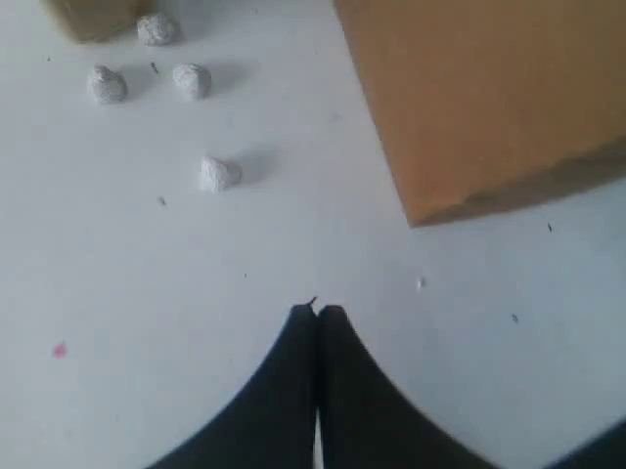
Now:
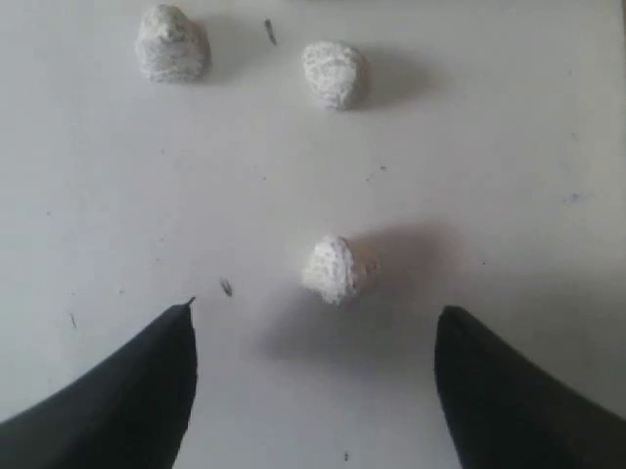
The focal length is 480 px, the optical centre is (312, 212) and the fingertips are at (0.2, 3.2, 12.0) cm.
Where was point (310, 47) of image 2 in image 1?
[175, 69]
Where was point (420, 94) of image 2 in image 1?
[239, 81]
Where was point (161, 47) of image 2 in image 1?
[100, 84]
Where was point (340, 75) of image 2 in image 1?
[191, 78]
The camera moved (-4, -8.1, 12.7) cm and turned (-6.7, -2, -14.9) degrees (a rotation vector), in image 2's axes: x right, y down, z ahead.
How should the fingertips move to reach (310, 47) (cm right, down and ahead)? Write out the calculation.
Match in image 1: (175, 69)
Lens distortion: small
Without the rotation = (175, 69) rotated by (6.7, 2, 14.9) degrees = (237, -23)
Parallax in x = 237 - 310 = -73 px
Pixels from centre = 237 - 312 = -75 px
Depth = (focal length · move right - pixels from centre · move ahead) / parallax = (480 · (-4) - (-75) · 12.7) / (-73) = (-1920 - (-952.5)) / (-73) = -967.5 / (-73) = 13.3 cm
Right of the camera = (x - centre x) · depth / focal length = (310 - 312) · 13.3 / 480 = -0.1 cm
Down from the camera = (y - centre y) · depth / focal length = (47 - 212) · 13.3 / 480 = -4.6 cm
Offset = (right, down, depth) - fingertips = (-0.1, -4.6, 13.3) - (0.2, 3.2, 12.0) = (-0.3, -7.8, 1.3) cm
Between the fingers? no
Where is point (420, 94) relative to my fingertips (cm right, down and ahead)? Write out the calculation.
Match in image 1: (239, 81)
Lens distortion: small
Without the rotation = (239, 81) rotated by (6.7, 2, 14.9) degrees = (298, 7)
Parallax in x = 298 - 420 = -122 px
Pixels from centre = 298 - 312 = -14 px
Depth = (focal length · move right - pixels from centre · move ahead) / parallax = (480 · (-4) - (-14) · 12.7) / (-122) = (-1920 - (-177.8)) / (-122) = -1742.2 / (-122) = 14.3 cm
Right of the camera = (x - centre x) · depth / focal length = (420 - 312) · 14.3 / 480 = 3.2 cm
Down from the camera = (y - centre y) · depth / focal length = (94 - 212) · 14.3 / 480 = -3.5 cm
Offset = (right, down, depth) - fingertips = (3.2, -3.5, 14.3) - (0.2, 3.2, 12.0) = (3.0, -6.7, 2.3) cm
Between the fingers? no
